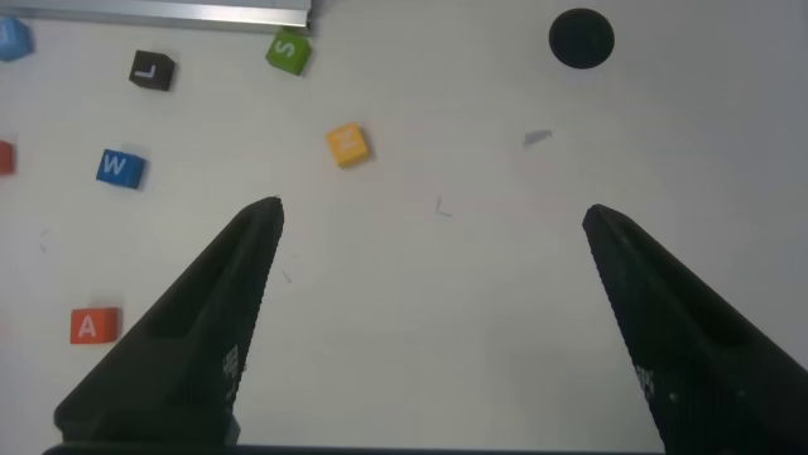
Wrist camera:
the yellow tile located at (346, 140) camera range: 13.9 inches
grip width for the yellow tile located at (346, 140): 1.1 inches
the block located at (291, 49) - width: 1.3 inches
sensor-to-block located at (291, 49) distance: 14.3 inches
